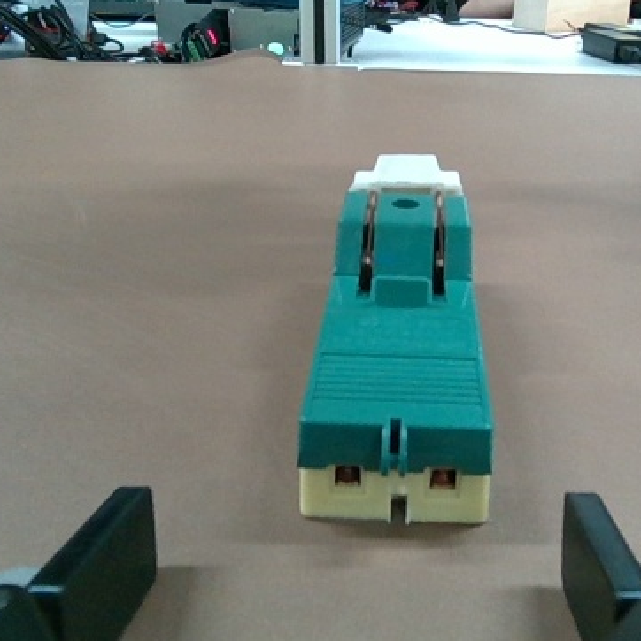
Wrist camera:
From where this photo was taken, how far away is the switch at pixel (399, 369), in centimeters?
The camera is 16.7 centimeters from the switch at pixel (399, 369).

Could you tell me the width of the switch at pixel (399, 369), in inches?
Around 1.7 inches across.

